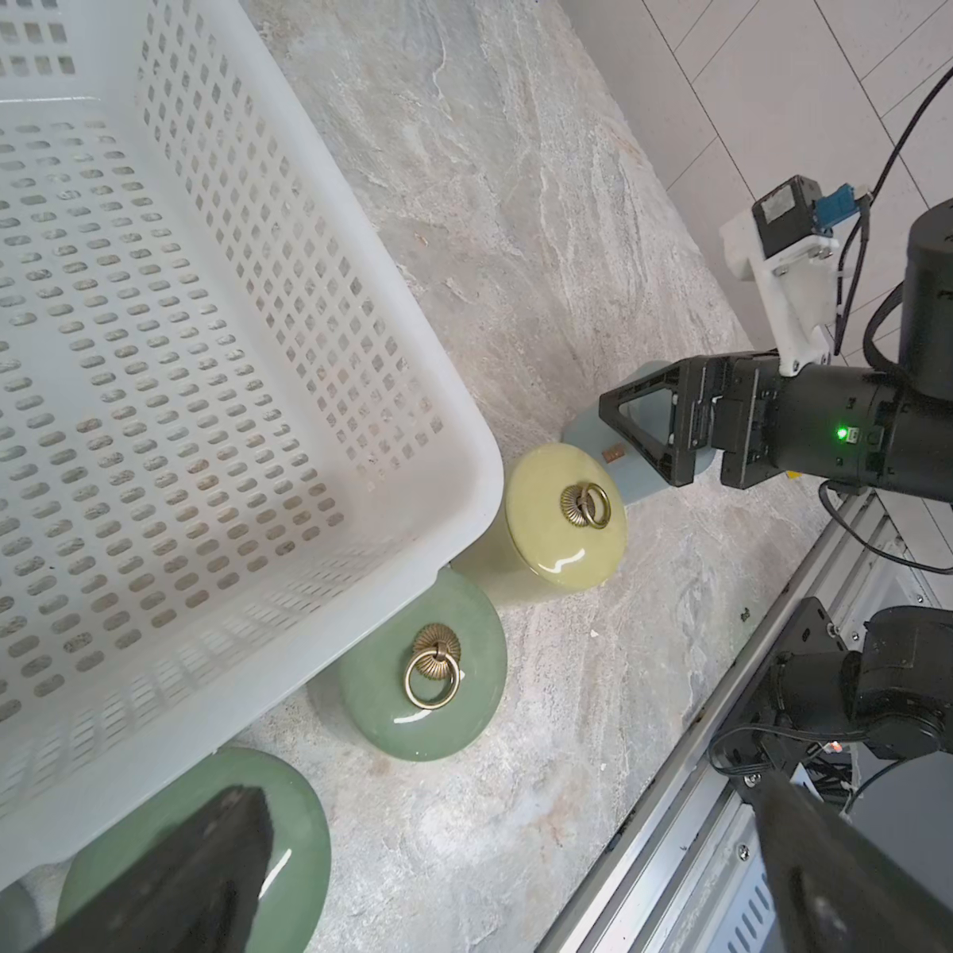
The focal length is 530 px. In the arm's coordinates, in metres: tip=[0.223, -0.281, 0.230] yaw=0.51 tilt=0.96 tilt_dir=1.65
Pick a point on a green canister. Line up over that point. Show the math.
Green canister: at (297, 843)
Where the gripper would land: (301, 745)
Offset right in the picture ~ -0.013 m
Offset up in the picture ~ -0.025 m
Picture right, in the arm's axes = (cos(yaw), sin(yaw)) = (cos(0.51), sin(0.51)) = (0.873, 0.488)
Picture up, in the arm's axes = (-sin(yaw), cos(yaw)) = (-0.488, 0.873)
Move = offset right * picture right + offset up * picture up = -0.013 * (0.873, 0.488) + (-0.025) * (-0.488, 0.873) = (0.001, -0.028) m
Goal = tip + move = (0.223, -0.281) + (0.001, -0.028) = (0.224, -0.309) m
Distance to move = sqrt(0.001**2 + (-0.028)**2) = 0.028 m
Lined up before moving (within 0.02 m)? 0.028 >= 0.02, so no
